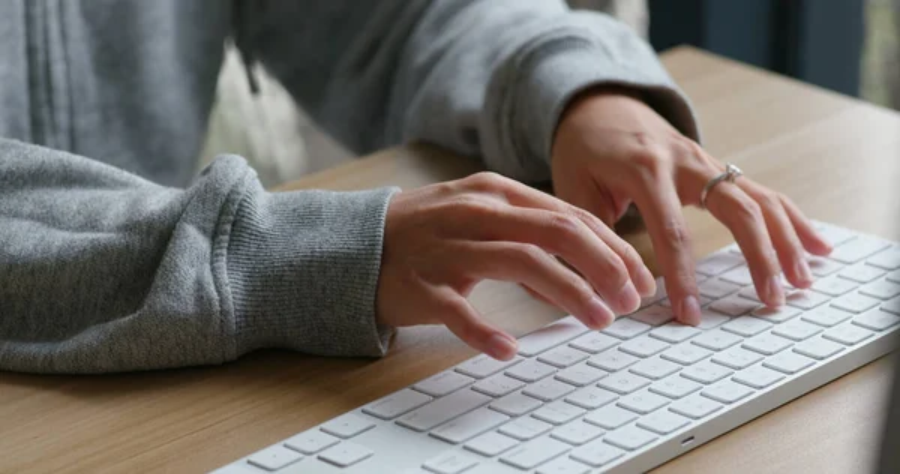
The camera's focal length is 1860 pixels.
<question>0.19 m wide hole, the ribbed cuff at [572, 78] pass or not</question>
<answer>Yes</answer>
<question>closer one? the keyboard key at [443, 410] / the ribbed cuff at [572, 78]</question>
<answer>The keyboard key</answer>
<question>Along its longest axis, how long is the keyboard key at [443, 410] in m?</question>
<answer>0.037 m</answer>
